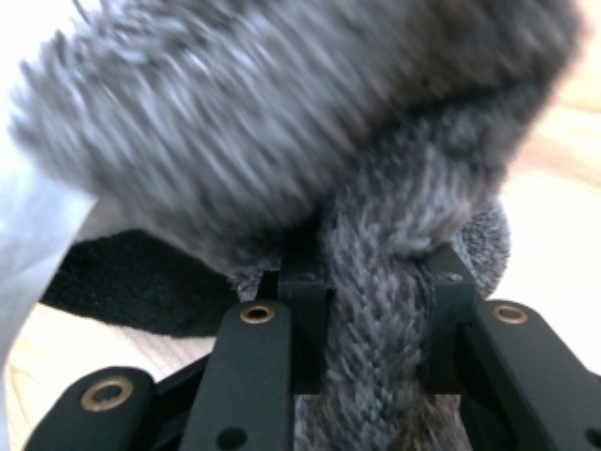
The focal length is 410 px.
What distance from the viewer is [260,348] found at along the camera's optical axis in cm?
6.3

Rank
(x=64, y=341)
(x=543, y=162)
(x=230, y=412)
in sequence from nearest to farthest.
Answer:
(x=230, y=412)
(x=543, y=162)
(x=64, y=341)

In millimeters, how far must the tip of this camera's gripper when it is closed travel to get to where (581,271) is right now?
76

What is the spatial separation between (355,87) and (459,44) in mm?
19

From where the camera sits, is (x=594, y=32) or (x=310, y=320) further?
(x=594, y=32)

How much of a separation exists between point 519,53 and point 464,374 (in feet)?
0.187

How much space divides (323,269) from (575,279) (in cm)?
9.6

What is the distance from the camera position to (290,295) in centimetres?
7.4

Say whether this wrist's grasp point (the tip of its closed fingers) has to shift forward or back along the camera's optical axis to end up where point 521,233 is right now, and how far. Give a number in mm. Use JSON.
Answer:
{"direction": "forward", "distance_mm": 22}

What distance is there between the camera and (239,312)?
0.237 ft

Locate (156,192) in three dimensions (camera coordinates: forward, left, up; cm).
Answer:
(7.6, 2.6, 0.6)

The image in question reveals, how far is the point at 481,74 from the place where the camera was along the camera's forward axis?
0.070 metres

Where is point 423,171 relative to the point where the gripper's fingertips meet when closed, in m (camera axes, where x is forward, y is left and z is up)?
(-0.036, -0.007, 0.016)

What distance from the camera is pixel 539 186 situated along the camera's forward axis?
136 mm

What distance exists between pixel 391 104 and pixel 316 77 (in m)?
0.014

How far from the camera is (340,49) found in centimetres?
6.8

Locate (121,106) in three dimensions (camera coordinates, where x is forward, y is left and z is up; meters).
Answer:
(0.074, 0.032, 0.021)

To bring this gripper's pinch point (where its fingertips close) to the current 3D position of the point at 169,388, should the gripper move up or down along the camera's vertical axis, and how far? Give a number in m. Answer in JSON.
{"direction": "down", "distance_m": 0.019}

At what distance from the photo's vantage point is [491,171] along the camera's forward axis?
0.256 ft

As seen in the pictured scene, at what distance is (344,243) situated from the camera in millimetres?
78

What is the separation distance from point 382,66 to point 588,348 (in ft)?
0.364

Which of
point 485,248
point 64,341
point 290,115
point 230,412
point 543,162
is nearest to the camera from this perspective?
point 230,412

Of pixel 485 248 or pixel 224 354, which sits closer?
pixel 224 354

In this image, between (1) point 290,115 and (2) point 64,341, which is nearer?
(1) point 290,115

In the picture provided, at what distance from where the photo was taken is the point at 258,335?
0.216 ft

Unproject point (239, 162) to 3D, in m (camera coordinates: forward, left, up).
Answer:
(0.074, 0.011, 0.011)
